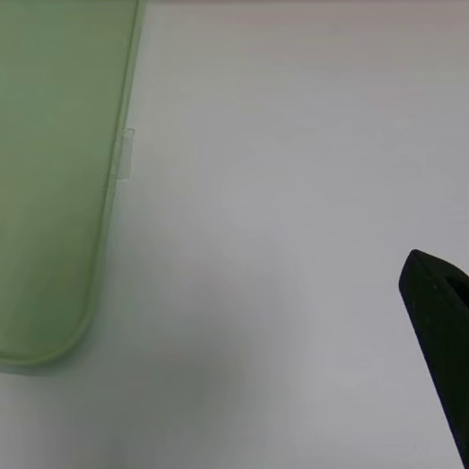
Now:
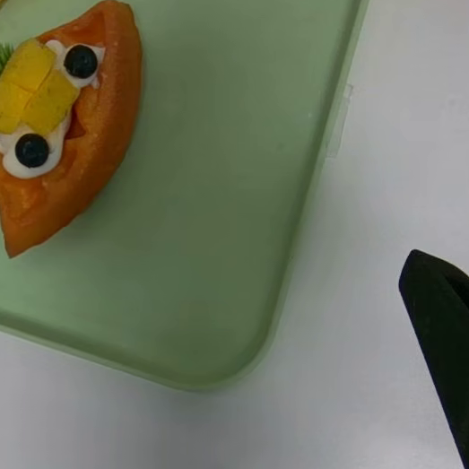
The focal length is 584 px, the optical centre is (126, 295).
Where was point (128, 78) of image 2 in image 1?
out of view
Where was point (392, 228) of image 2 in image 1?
[172, 221]
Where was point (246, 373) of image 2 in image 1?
[76, 348]
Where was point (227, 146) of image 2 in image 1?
[46, 180]
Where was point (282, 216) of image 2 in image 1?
[92, 224]
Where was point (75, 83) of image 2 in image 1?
out of view
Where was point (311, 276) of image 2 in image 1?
[119, 265]
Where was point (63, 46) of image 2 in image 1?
out of view
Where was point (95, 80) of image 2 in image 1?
out of view
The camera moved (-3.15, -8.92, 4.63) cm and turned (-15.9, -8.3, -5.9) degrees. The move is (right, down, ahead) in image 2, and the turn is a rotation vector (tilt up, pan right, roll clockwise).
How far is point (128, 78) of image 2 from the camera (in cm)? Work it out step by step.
Match in image 1: out of view, so can't triangulate
Estimated depth ≈ 23.8 cm
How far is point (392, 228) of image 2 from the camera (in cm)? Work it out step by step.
Match in image 1: (172, 221)
Lens distortion: small
With the camera's turn undone = (172, 221) rotated by (15.9, 8.3, 5.9) degrees = (283, 52)
Shift in y = 52 - 228 = -176 px
Pixels from centre = 52 - 295 = -243 px
Depth = (focal length · move down - pixels from centre · move ahead) / shift = (584 · (-8.92) - (-243) · 4.63) / (-176) = (-5209.28 - (-1125.09)) / (-176) = -4084.19 / (-176) = 23.2 cm
